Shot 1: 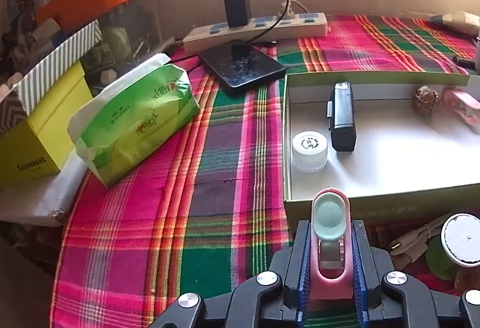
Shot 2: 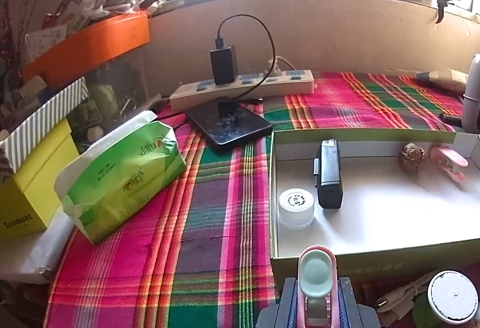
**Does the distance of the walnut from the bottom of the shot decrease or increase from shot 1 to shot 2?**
decrease

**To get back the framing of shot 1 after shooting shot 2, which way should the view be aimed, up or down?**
down

